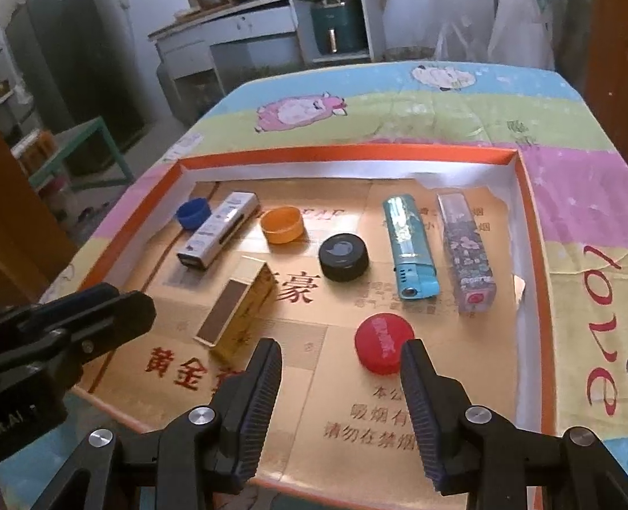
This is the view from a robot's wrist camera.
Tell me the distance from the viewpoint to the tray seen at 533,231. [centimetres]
Around 17.0 cm.

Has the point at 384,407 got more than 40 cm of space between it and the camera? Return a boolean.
False

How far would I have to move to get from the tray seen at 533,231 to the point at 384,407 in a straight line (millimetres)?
Around 125 mm.

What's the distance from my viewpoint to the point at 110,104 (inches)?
Around 85.8 in.

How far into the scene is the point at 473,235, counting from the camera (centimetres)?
Around 18.4 cm.

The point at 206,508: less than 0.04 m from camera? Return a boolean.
False

